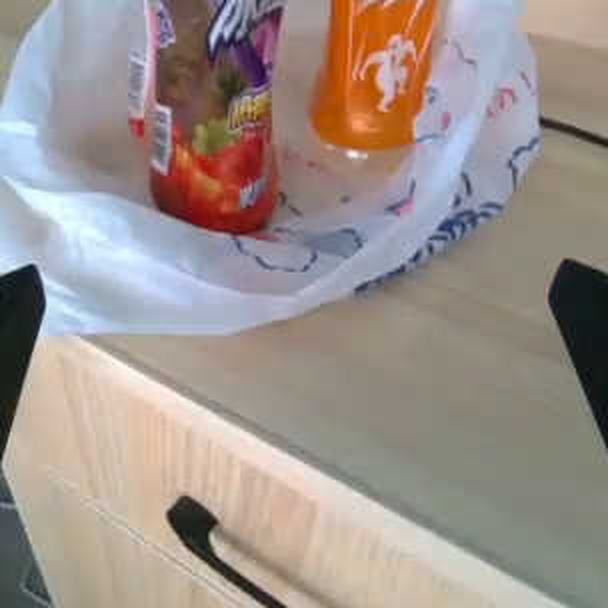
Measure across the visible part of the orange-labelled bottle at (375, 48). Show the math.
Real span ~ 5.8 cm
Endpoints: (326, 41), (431, 56)
Span in the image = sqrt((431 - 326)**2 + (56 - 41)**2) = 106 px
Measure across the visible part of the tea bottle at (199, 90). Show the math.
Real span ~ 5.6 cm
Endpoints: (147, 88), (271, 93)
Span in the image = sqrt((271 - 147)**2 + (93 - 88)**2) = 124 px
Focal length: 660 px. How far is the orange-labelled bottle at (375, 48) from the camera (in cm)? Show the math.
Depth = focal length * real span / span in the image = 660 * 5.8 / 106 = 36.1 cm
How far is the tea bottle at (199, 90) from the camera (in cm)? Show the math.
Depth = focal length * real span / span in the image = 660 * 5.6 / 124 = 29.8 cm
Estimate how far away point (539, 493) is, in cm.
24.1
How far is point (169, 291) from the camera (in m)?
0.256
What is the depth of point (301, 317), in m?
0.301
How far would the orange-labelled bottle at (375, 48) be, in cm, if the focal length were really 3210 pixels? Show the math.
Depth = focal length * real span / span in the image = 3210 * 5.8 / 106 = 175.6 cm
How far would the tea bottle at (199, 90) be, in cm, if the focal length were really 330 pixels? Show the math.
Depth = focal length * real span / span in the image = 330 * 5.6 / 124 = 14.9 cm
